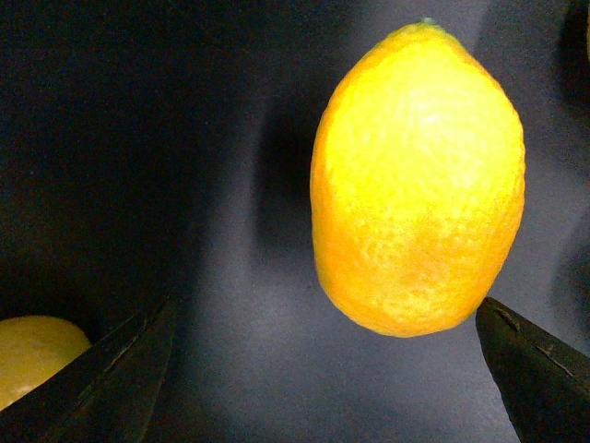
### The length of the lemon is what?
Approx. 3.0 inches.

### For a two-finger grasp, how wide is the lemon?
Approx. 2.0 inches.

